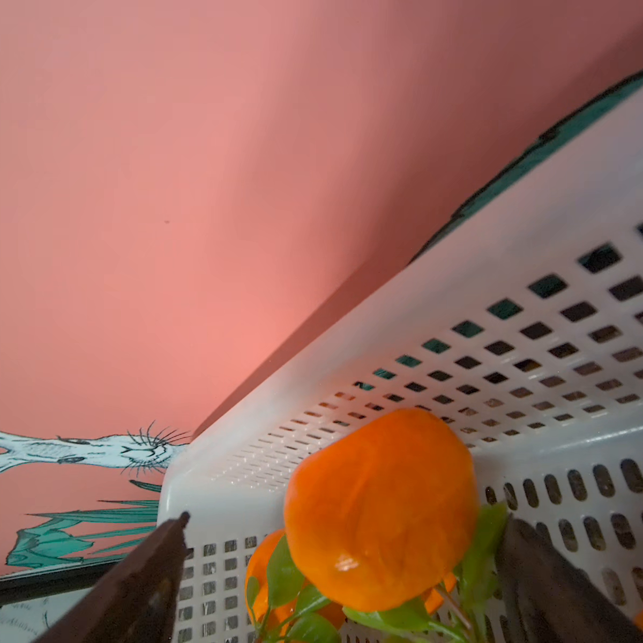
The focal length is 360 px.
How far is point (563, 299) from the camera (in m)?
0.084
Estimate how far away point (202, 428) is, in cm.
25.8
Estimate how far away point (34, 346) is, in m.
0.159
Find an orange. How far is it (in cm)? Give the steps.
Pixel: (381, 507)
Opposite edges: (296, 563), (472, 466)
Size in the image = sqrt((472 - 296)^2 + (563 - 466)^2) = 201 px
True size: about 6.8 cm
Depth = focal length * true size / size in the image = 360 * 6.8 / 201 = 12.2 cm
